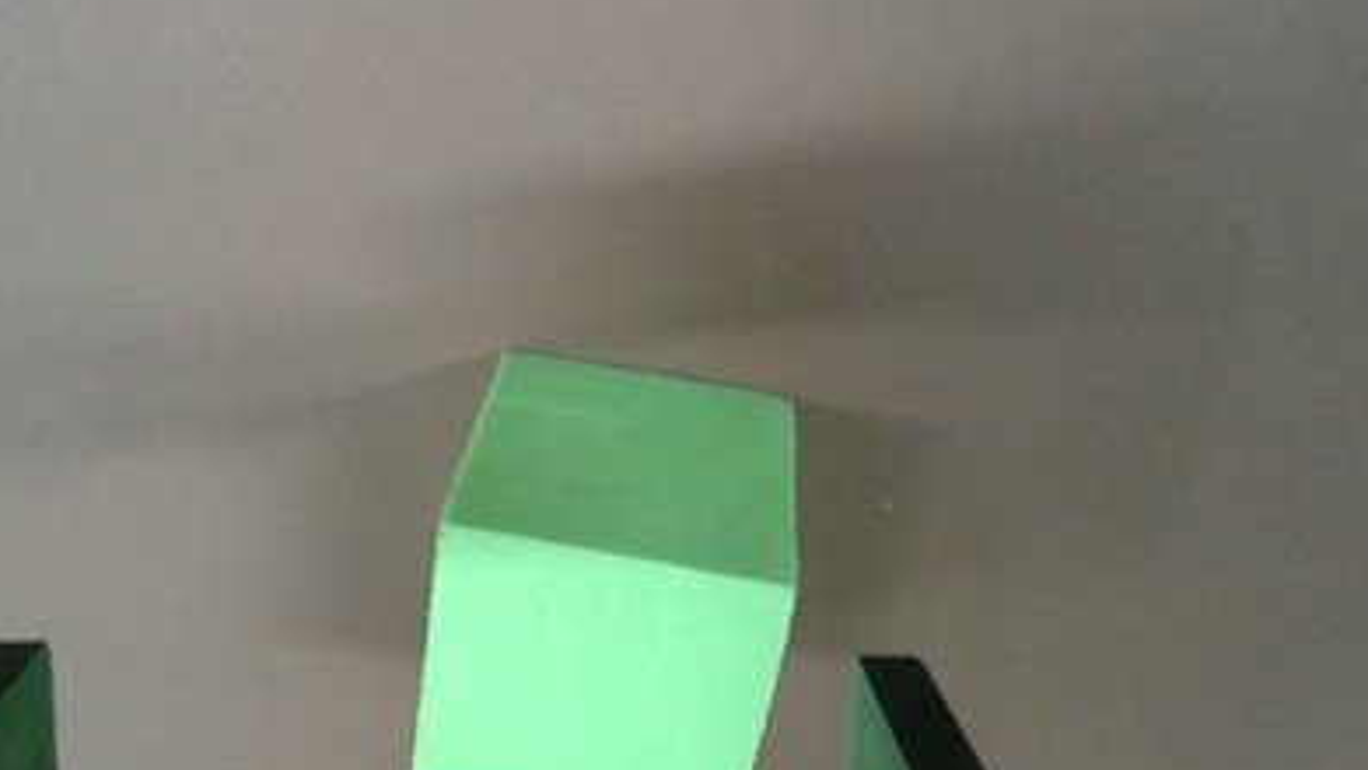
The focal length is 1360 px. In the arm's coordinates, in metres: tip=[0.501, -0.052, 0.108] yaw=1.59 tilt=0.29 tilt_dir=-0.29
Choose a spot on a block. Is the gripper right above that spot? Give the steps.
Block: pixel (617, 547)
Going straight down, the gripper lands at: (538, 318)
Offset right in the picture: about 0.018 m
Offset up in the picture: about -0.014 m
Picture right, in the arm's axes = (cos(yaw), sin(yaw)) = (cos(1.59), sin(1.59)) = (-0.019, 1.000)
Picture up, in the arm's axes = (-sin(yaw), cos(yaw)) = (-1.000, -0.019)
Move = offset right * picture right + offset up * picture up = 0.018 * (-0.019, 1.000) + (-0.014) * (-1.000, -0.019) = (0.014, 0.018) m
New position = tip + move = (0.501, -0.052) + (0.014, 0.018) = (0.515, -0.034) m
Distance to move = sqrt(0.014^2 + 0.018^2) = 0.023 m
Lined up (within 0.02 m)? 0.023 >= 0.02, so no
